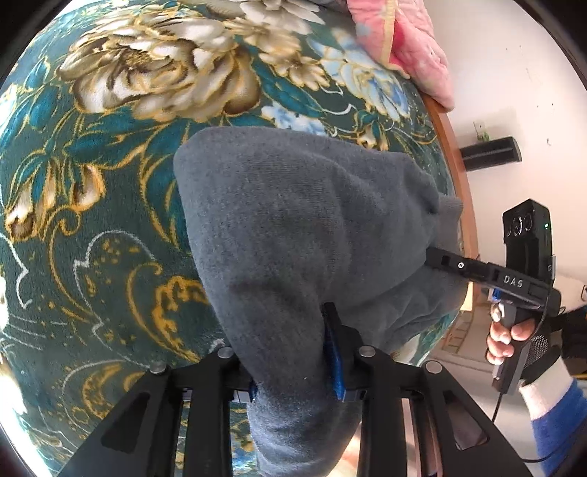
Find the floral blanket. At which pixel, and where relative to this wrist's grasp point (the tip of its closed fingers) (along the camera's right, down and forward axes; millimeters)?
[109, 183], offset (-121, -80, -22)

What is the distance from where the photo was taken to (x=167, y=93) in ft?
0.414

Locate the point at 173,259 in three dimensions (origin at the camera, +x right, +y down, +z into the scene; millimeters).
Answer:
(-76, 6, 131)

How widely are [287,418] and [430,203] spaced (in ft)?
0.600

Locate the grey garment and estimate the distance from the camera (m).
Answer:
(293, 228), 0.092 m

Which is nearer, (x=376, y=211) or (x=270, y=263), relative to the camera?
(x=270, y=263)

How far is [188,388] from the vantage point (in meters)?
0.062

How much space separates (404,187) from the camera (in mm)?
136

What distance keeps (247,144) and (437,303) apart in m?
0.210

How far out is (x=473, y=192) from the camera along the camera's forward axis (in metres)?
1.044

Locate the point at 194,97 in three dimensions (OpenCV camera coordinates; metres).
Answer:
(-0.078, -0.124, 0.138)

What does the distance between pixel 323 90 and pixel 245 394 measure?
276mm

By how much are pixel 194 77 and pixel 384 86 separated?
293 mm

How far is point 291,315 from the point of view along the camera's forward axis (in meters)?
0.087

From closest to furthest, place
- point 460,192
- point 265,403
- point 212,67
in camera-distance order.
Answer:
point 265,403
point 212,67
point 460,192

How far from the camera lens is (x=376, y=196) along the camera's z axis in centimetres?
11.6

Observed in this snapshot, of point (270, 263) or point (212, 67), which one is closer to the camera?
point (270, 263)

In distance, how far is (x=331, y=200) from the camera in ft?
0.331

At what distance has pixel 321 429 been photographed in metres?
0.080
